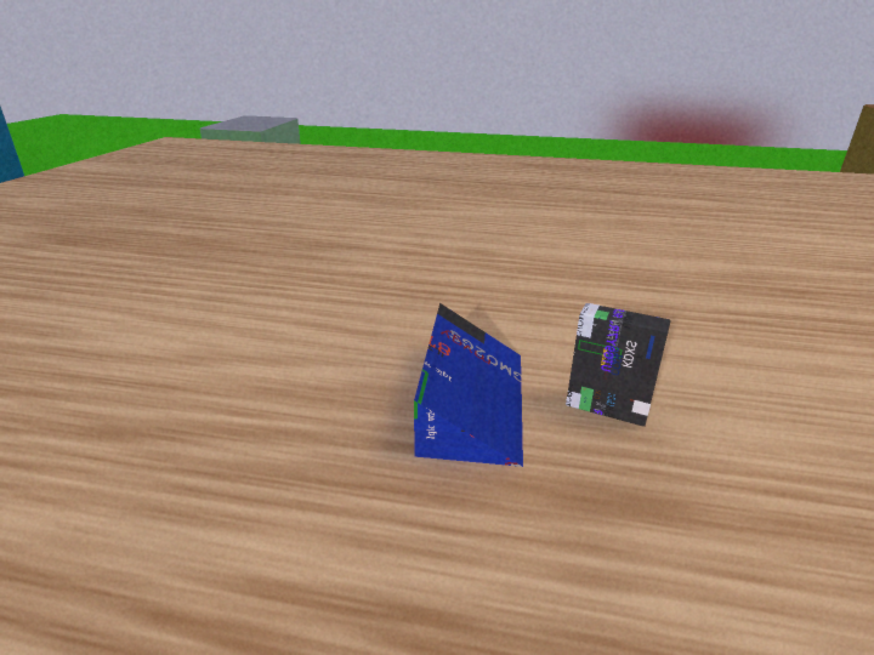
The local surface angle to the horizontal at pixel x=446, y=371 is 33 degrees.
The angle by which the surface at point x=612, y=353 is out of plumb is 0 degrees.
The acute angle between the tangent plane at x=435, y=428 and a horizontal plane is 90 degrees.
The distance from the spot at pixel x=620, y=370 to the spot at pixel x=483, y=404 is 6.3 centimetres.
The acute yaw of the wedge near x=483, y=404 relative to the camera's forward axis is 7 degrees.
